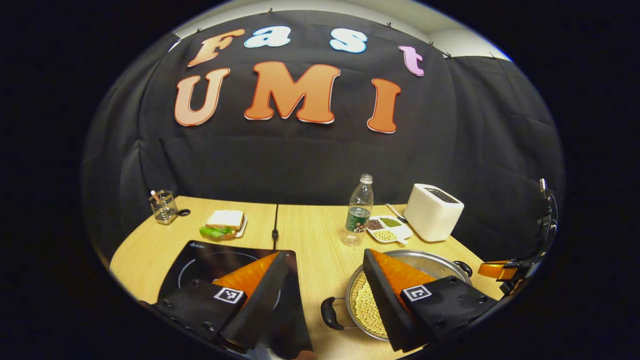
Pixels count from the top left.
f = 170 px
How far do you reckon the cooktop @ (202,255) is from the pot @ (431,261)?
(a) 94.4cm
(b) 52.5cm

(b) 52.5cm

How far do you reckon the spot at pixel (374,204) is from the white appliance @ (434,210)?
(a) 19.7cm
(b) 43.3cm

(b) 43.3cm

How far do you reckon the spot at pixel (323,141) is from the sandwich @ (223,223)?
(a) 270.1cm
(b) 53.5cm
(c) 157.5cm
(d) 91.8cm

(b) 53.5cm

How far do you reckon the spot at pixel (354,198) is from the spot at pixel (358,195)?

1.2cm

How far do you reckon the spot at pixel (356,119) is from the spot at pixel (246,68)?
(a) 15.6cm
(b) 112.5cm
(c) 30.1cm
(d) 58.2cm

(d) 58.2cm

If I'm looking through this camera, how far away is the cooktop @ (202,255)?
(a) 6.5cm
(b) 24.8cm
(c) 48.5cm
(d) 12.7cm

(b) 24.8cm

